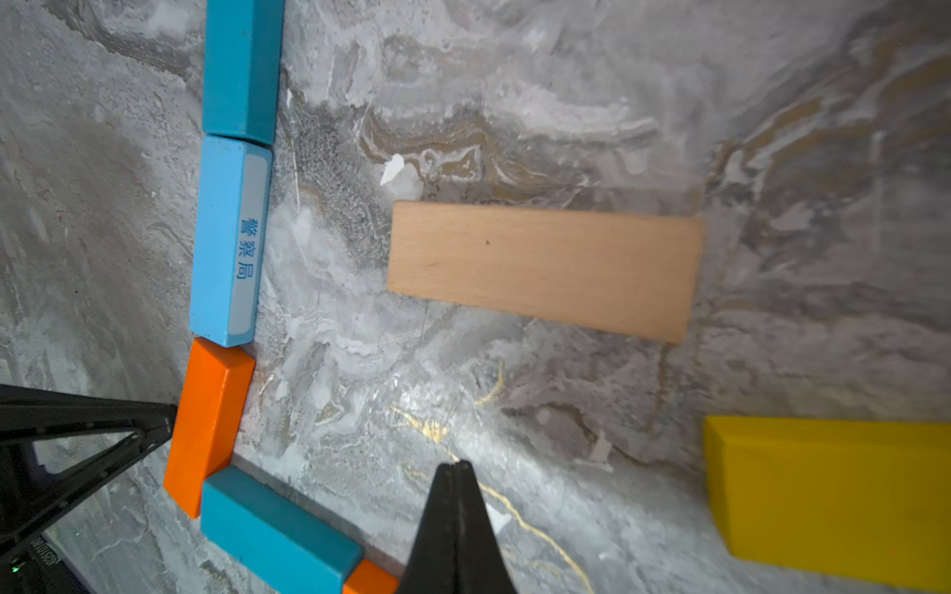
How wide does the orange block located at (219, 372) measure, in mm? Reply in plain English.
To grasp the orange block located at (219, 372), the gripper must open about 31 mm.
Need depth of the yellow block located at (830, 496) from the camera. I need it in mm. Reply in plain English.
Looking through the camera, the yellow block located at (830, 496) is about 77 mm away.
